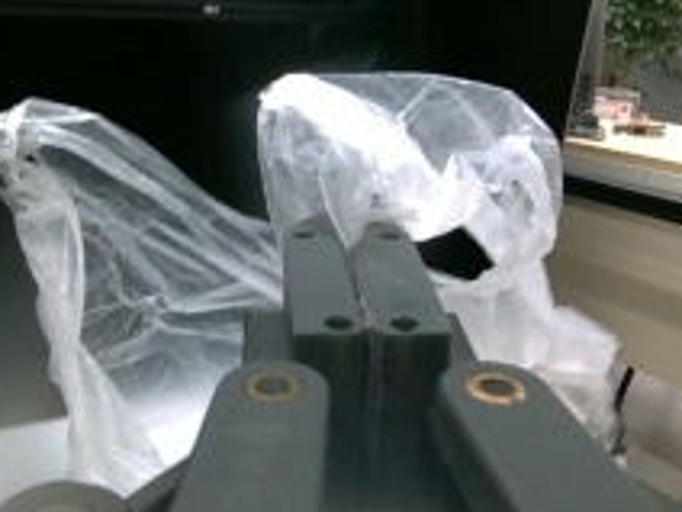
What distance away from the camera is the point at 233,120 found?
153.4cm

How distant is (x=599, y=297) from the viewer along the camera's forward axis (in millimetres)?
1714

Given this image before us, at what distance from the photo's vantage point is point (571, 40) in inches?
55.09

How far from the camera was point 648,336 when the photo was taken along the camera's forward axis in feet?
5.40

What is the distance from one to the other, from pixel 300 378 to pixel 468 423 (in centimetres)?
1.7

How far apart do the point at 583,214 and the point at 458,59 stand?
0.48 m

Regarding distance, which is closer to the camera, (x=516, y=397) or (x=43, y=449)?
(x=516, y=397)

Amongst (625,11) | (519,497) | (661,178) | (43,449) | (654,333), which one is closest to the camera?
(519,497)

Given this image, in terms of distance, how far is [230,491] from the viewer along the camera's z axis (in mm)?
57

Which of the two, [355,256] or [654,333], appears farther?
[654,333]

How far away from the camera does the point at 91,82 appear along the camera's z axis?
131.5cm

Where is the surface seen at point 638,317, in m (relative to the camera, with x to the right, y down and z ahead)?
(0.669, 0.137, 1.654)

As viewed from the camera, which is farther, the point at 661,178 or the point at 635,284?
the point at 635,284

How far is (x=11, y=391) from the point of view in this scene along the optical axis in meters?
1.44

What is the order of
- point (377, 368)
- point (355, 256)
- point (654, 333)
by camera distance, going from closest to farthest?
point (377, 368), point (355, 256), point (654, 333)

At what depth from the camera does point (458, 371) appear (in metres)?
0.08

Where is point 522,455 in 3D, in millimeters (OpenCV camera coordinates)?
(16, 17, 64)

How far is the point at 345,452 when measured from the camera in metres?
0.08

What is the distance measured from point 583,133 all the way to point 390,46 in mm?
593

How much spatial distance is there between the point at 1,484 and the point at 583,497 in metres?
0.56

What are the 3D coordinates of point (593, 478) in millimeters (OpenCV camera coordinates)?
(21, 18, 61)

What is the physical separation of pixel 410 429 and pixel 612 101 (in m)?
2.33
